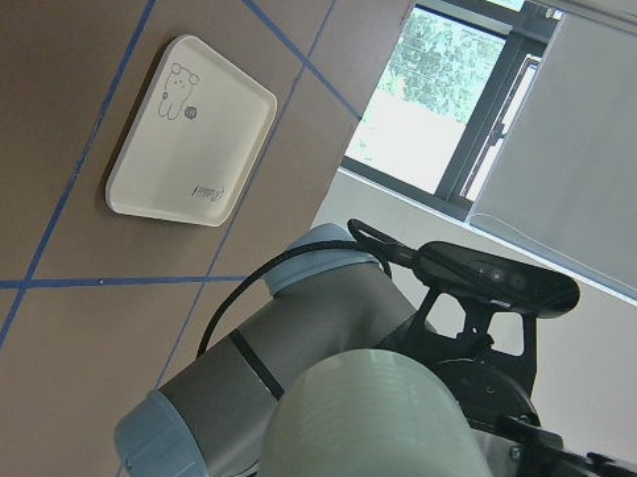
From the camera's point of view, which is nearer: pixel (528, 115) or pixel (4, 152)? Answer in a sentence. Pixel (4, 152) sits closer.
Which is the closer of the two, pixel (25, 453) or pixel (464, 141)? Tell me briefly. pixel (25, 453)
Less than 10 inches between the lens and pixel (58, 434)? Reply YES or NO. NO.
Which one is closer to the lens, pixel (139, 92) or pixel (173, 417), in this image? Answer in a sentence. Pixel (173, 417) is closest.
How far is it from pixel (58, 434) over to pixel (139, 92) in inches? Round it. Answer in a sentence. I'd say 19 inches.
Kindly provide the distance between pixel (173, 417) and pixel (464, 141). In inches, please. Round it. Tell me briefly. Around 93 inches.
